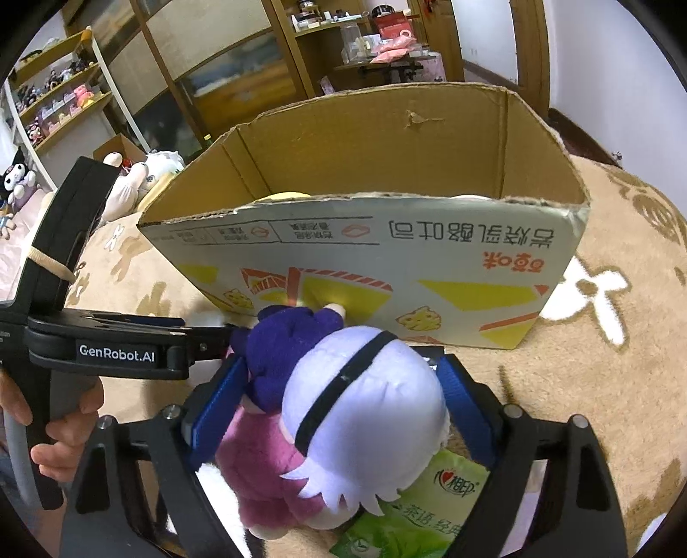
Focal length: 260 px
please estimate depth for pixel <345, 134>
a) 70 millimeters
b) 140 millimeters
c) 197 millimeters
d) 99 millimeters
Answer: c) 197 millimeters
distance camera pixel <445, 202>
a) 36 millimeters
b) 18 millimeters
c) 70 millimeters
d) 9 millimeters
Answer: c) 70 millimeters
please estimate depth for pixel <486, 338>
a) 130 millimeters
b) 281 millimeters
c) 88 millimeters
d) 191 millimeters
Answer: a) 130 millimeters
